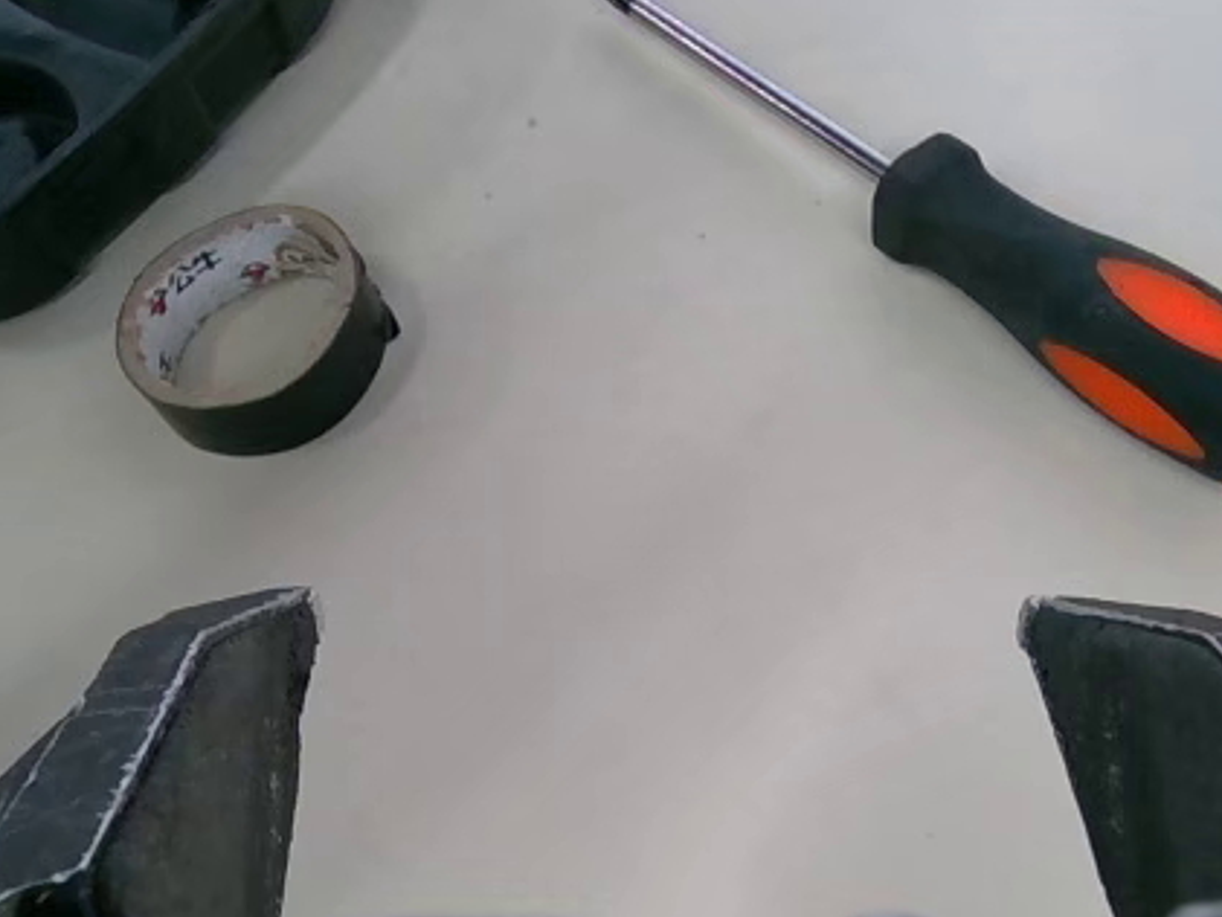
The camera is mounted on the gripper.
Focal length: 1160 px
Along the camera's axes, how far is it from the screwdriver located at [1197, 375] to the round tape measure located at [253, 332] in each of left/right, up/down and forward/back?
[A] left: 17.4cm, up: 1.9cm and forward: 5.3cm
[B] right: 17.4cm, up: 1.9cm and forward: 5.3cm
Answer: A
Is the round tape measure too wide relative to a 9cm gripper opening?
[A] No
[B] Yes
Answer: A
